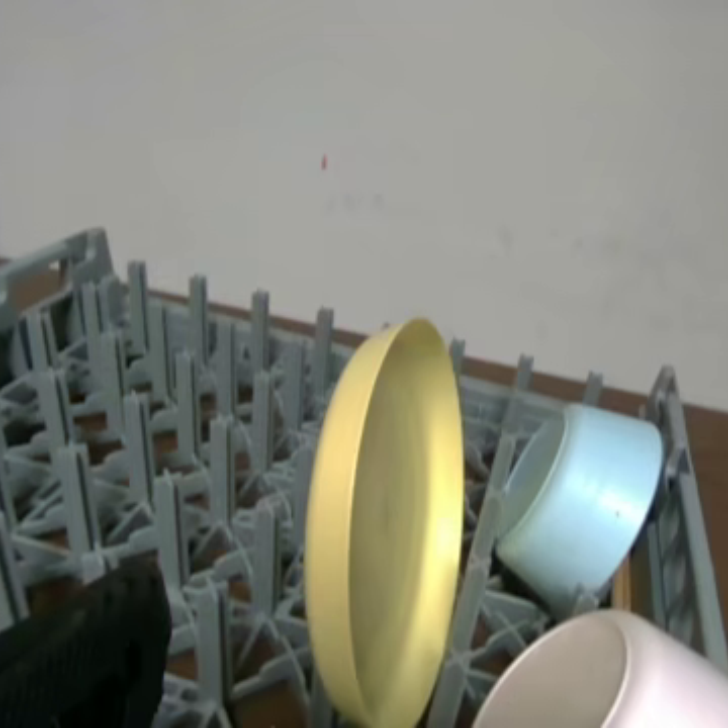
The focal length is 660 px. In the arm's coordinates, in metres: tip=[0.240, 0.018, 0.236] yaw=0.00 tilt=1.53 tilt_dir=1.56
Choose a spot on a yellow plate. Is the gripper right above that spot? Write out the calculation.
Yellow plate: at (383, 528)
Going straight down, the gripper lands: below the image
Offset right in the image ≈ -0.008 m
Offset up in the image ≈ 0.178 m
Image right, in the arm's axes = (cos(yaw), sin(yaw)) = (cos(0.00), sin(0.00)) = (1.000, 0.000)
Image up, in the arm's axes = (-sin(yaw), cos(yaw)) = (0.000, 1.000)
Move = offset right × image right + offset up × image up = -0.008 × (1.000, 0.000) + 0.178 × (0.000, 1.000) = (-0.008, 0.178) m
Goal = tip + move = (0.240, 0.018) + (-0.008, 0.178) = (0.232, 0.196) m
Length of the move = √((-0.008)² + 0.178²) = 0.178 m
Lined up (within 0.02 m)? 0.178 ≥ 0.02, so no
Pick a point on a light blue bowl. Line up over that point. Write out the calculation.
Light blue bowl: at (585, 476)
Going straight down, the gripper lands: below the image
Offset right in the image ≈ 0.089 m
Offset up in the image ≈ 0.200 m
Image right, in the arm's axes = (cos(yaw), sin(yaw)) = (cos(0.00), sin(0.00)) = (1.000, 0.000)
Image up, in the arm's axes = (-sin(yaw), cos(yaw)) = (0.000, 1.000)
Move = offset right × image right + offset up × image up = 0.089 × (1.000, 0.000) + 0.200 × (0.000, 1.000) = (0.089, 0.200) m
Goal = tip + move = (0.240, 0.018) + (0.089, 0.200) = (0.329, 0.218) m
Length of the move = √(0.089² + 0.200²) = 0.219 m
Already lined up (within 0.02 m)? 0.219 ≥ 0.02, so no
